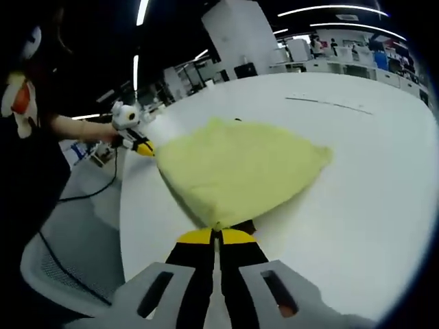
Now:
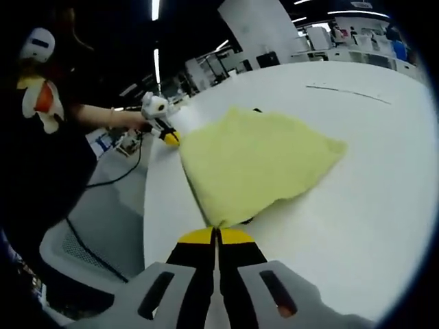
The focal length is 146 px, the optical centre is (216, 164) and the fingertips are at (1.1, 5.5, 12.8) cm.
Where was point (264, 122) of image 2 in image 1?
[248, 130]
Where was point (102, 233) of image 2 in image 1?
[79, 251]
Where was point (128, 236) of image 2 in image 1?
[105, 253]
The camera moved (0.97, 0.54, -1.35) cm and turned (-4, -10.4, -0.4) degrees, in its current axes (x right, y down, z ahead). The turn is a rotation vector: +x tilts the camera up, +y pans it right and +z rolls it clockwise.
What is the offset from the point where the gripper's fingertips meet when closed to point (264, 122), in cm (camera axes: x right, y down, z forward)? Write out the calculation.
Match in image 1: (248, 130)
Lens distortion: too large to triangulate
Depth by eye ≈ 27.0 cm
Right of the camera ≈ 9.4 cm
Down from the camera ≈ -8.5 cm
Offset = (right, down, depth) − fingertips = (9.4, -8.5, 27.0) − (1.1, 5.5, 12.8) = (8.3, -14.0, 14.2) cm
Between the fingers? no
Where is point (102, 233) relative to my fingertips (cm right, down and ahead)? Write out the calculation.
Match in image 1: (79, 251)
Lens distortion: too large to triangulate
Depth by eye ≈ 18.3 cm
Right of the camera ≈ -21.0 cm
Down from the camera ≈ 12.6 cm
Offset = (right, down, depth) − fingertips = (-21.0, 12.6, 18.3) − (1.1, 5.5, 12.8) = (-22.1, 7.1, 5.5) cm
Between the fingers? no
